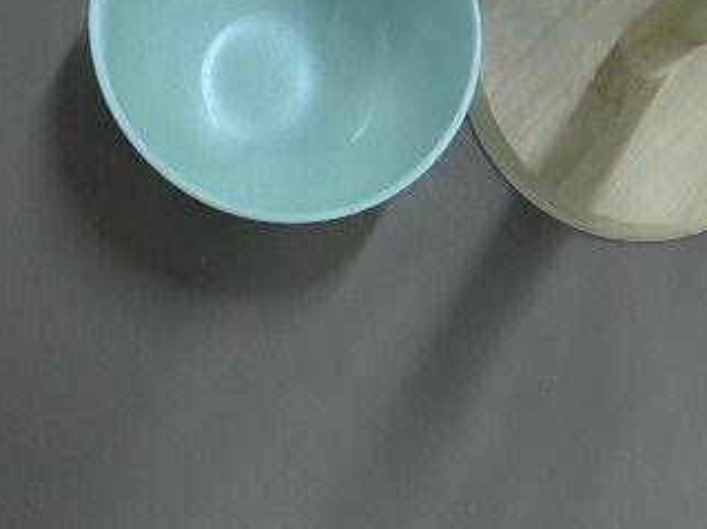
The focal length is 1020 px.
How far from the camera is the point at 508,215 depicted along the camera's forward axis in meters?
0.419

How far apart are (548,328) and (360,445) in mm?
89

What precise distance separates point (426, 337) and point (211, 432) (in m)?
0.092

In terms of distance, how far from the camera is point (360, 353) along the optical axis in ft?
1.309

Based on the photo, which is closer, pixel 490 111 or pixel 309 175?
pixel 309 175

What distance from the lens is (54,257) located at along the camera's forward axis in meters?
0.382

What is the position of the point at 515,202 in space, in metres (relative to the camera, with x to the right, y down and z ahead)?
(0.064, -0.024, 0.421)

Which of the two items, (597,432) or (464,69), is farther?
(597,432)

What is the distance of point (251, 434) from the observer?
38.6 cm

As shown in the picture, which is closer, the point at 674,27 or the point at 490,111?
the point at 674,27

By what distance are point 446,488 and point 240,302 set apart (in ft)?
0.354

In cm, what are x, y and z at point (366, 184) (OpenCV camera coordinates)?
(0.4, -2.8, 36.5)

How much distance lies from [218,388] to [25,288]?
0.082 metres

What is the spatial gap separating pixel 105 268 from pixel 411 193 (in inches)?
4.86

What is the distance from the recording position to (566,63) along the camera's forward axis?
0.422 m

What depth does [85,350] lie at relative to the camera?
14.92 inches

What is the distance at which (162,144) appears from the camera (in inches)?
13.93

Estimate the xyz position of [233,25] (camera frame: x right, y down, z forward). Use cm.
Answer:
(-4.6, -9.1, 39.8)

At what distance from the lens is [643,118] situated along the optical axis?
0.424 meters

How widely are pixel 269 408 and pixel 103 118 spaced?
0.423ft

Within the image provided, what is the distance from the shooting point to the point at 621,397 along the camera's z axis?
0.416 metres
